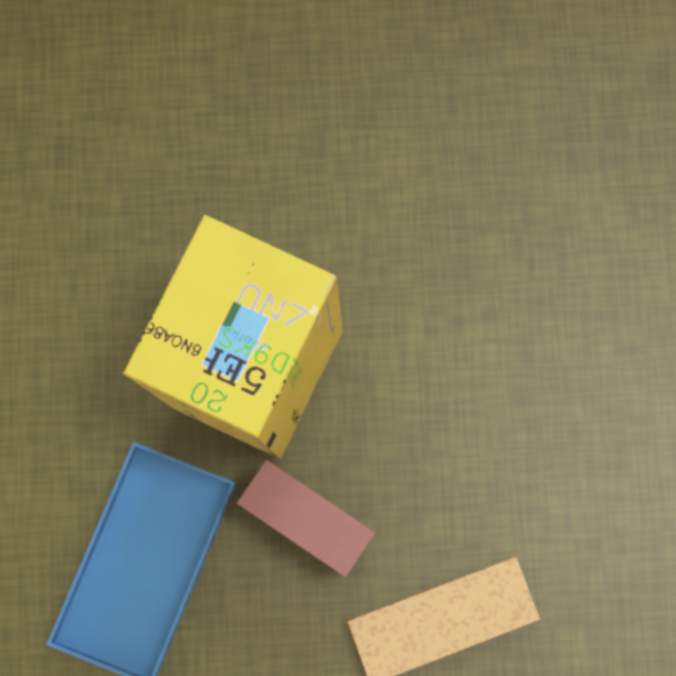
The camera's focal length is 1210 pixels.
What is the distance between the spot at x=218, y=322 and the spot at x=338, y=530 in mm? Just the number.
132
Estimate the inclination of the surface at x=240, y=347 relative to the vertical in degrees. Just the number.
90
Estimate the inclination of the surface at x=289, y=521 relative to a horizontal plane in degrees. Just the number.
0
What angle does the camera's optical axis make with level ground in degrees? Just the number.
80
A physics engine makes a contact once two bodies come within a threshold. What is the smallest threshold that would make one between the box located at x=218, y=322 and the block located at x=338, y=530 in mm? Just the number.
4
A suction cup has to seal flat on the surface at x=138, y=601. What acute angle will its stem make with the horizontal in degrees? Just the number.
90
